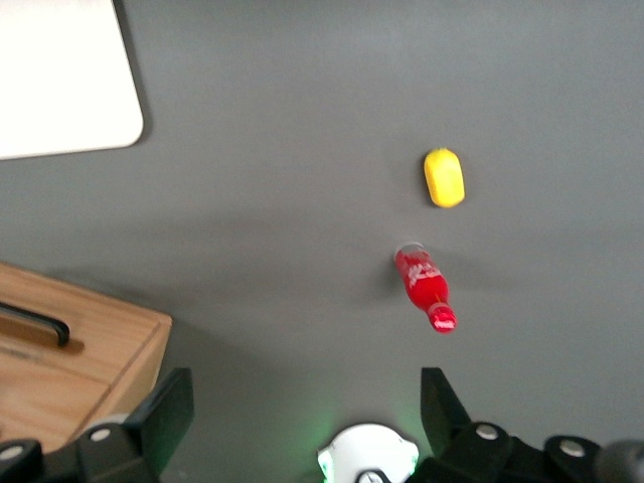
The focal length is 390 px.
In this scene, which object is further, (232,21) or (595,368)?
(595,368)

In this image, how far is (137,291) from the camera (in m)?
0.609

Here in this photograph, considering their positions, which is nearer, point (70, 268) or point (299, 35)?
point (299, 35)

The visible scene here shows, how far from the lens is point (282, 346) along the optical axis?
651 millimetres

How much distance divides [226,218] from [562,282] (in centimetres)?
54.1

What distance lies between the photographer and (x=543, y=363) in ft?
2.230

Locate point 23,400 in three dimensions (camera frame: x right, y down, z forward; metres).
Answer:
(-0.329, 0.173, 0.417)

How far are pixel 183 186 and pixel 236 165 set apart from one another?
84 mm

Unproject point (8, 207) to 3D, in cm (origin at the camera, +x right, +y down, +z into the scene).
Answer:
(-46.1, -5.0, 55.6)

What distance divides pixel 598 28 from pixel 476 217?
282mm

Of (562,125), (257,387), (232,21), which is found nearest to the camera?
(232,21)

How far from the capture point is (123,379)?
48.2 cm

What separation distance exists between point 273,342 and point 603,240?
55.0 cm

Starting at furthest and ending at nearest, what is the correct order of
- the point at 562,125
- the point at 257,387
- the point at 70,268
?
1. the point at 257,387
2. the point at 70,268
3. the point at 562,125

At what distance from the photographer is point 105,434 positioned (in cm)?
9.7

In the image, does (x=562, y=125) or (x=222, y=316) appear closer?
(x=562, y=125)

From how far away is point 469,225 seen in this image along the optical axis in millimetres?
584

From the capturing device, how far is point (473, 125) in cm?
53.3

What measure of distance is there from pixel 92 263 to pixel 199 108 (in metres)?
0.294

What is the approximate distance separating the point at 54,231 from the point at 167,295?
186 millimetres

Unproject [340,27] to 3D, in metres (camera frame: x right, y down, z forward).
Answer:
(0.017, -0.271, 0.486)

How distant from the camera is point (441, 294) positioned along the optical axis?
464mm

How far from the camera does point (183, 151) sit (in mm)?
535
